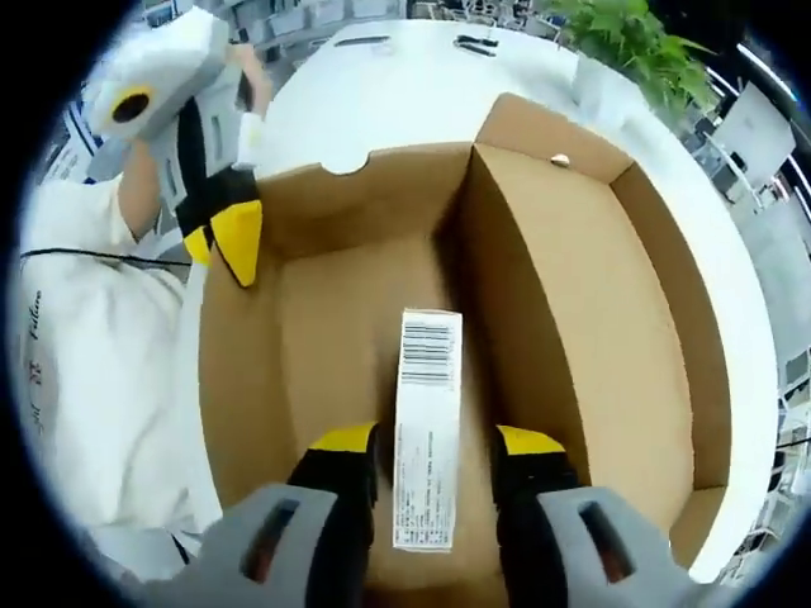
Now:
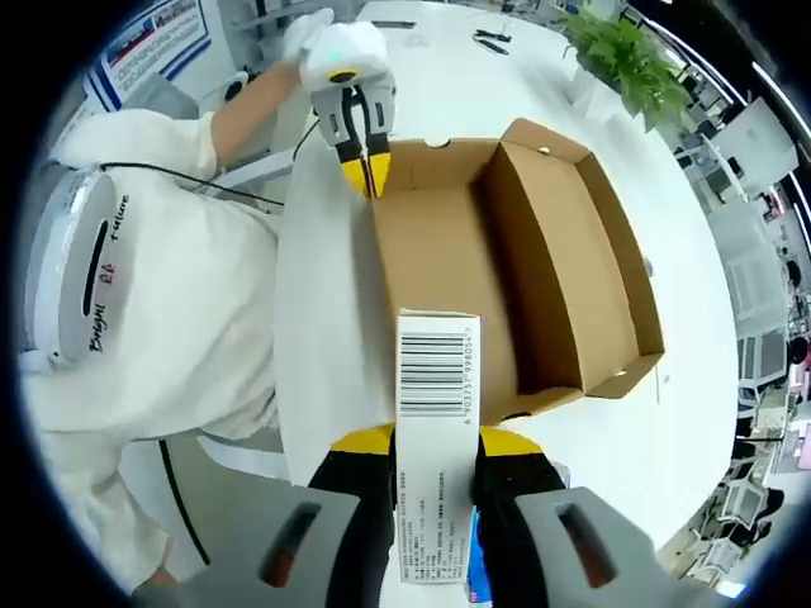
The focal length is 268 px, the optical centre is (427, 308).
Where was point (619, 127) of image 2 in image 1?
[636, 131]
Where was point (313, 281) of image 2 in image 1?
hidden
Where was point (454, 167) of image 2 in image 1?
[399, 208]
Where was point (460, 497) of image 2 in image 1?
moved
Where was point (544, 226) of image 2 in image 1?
[575, 336]
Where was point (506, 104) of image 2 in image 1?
hidden
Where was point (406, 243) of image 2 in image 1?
[322, 353]
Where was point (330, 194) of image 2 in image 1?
hidden
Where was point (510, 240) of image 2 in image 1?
[503, 343]
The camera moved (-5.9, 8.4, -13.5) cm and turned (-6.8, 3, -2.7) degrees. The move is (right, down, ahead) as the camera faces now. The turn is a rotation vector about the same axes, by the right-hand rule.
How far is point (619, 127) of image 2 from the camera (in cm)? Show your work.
In image 1: (636, 131)
Lens distortion: too large to triangulate
Estimated depth ≈ 49.6 cm
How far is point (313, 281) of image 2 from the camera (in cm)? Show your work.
In image 1: hidden, so can't triangulate
Estimated depth ≈ 29.1 cm
